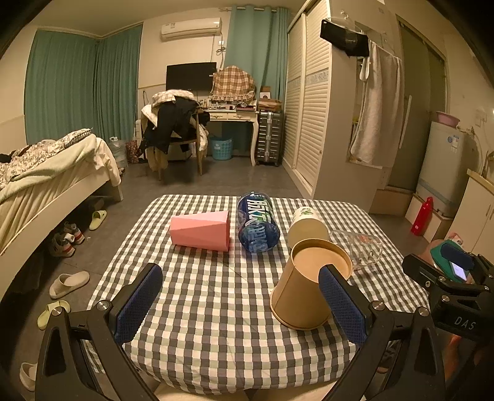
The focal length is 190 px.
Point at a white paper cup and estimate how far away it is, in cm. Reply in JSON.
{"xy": [307, 224], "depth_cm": 28.9}
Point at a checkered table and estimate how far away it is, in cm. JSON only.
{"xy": [216, 308], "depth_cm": 21.3}
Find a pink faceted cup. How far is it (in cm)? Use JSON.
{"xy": [202, 231], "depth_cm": 28.5}
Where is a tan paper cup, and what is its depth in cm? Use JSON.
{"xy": [306, 287], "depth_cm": 16.5}
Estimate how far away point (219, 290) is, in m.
0.24
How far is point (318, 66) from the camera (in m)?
1.18
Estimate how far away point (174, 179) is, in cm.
190.6
